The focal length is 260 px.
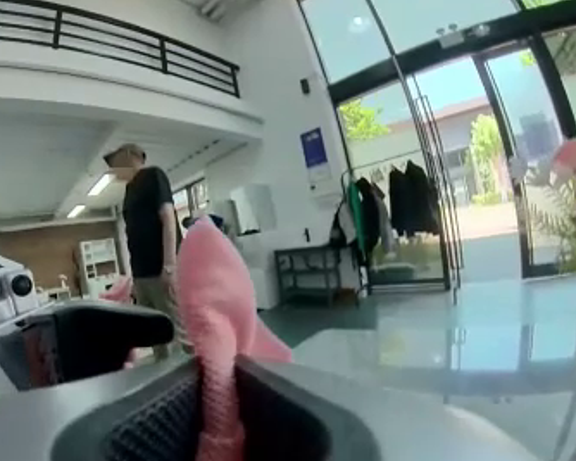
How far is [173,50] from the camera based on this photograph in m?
2.841

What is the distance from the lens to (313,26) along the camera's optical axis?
11.130 ft

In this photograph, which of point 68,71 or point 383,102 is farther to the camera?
point 383,102

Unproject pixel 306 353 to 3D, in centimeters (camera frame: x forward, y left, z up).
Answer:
(63.7, -5.4, -30.8)

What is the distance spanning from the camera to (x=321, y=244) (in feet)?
11.084

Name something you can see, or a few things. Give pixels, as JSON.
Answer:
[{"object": "cloth", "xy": [211, 368]}]

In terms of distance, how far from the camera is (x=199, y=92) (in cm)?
276.1

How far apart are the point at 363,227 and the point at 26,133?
3.981 metres

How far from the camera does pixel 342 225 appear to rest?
9.990ft

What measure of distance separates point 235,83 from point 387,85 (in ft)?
7.395

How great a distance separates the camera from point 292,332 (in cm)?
254.8

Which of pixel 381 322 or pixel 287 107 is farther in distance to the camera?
pixel 287 107

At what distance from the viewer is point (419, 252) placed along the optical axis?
10.309 feet

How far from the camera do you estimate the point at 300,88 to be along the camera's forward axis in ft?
10.897

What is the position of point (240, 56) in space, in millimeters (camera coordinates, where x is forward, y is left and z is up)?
(3733, 657, 2852)

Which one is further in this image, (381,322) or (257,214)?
(257,214)

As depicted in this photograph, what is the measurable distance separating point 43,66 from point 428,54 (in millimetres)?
3992

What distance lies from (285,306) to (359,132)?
8.074 ft
